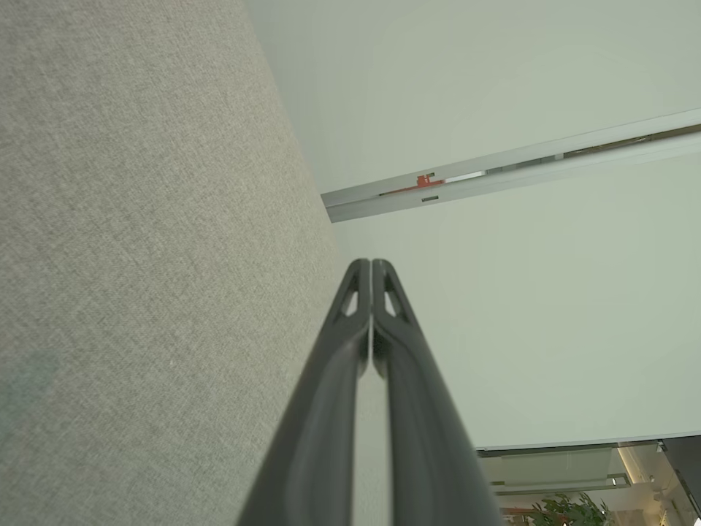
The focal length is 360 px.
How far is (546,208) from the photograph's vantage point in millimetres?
720

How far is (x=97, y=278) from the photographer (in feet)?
0.51

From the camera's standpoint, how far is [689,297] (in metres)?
0.80

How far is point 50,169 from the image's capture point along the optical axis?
14.2 cm

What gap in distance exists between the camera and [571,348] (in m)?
0.93

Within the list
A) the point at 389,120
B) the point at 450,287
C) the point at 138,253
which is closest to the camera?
the point at 138,253

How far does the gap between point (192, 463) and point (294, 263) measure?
0.17 metres

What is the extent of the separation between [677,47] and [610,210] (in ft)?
0.99

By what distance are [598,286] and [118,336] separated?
941 millimetres

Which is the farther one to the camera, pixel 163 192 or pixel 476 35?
pixel 476 35

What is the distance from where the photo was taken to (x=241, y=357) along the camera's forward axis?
0.23 metres

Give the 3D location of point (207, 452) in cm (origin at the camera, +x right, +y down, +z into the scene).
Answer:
(-7.9, 10.5, 19.8)

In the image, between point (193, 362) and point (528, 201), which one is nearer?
point (193, 362)

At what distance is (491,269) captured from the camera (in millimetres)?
824

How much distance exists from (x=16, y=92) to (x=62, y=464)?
0.14 metres

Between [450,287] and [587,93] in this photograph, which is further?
[450,287]

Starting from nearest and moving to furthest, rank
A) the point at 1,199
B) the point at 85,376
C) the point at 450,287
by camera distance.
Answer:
1. the point at 1,199
2. the point at 85,376
3. the point at 450,287

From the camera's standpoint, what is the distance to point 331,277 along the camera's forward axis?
41.1cm

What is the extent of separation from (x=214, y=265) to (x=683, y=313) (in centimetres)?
108.1

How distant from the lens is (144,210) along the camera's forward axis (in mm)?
181

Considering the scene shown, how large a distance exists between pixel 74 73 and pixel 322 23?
21.53 inches

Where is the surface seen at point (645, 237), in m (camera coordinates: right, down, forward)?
(0.627, -0.055, 0.724)

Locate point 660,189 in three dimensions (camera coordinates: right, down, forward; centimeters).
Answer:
(61.2, -14.5, 66.5)
